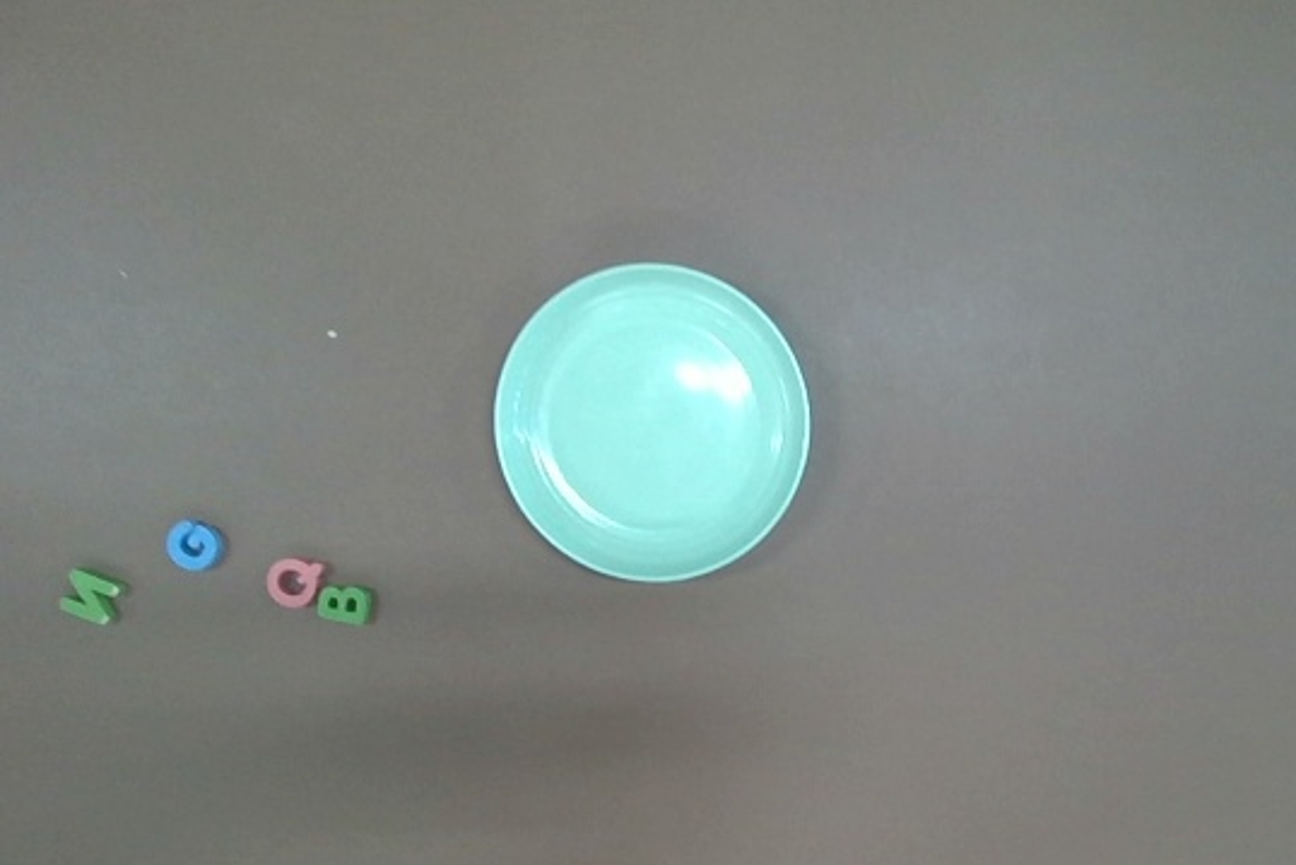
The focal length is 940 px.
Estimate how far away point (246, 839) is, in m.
0.642
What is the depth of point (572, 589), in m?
0.626
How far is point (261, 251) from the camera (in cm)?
59.0
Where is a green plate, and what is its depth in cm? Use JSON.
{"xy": [651, 408], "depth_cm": 61.0}
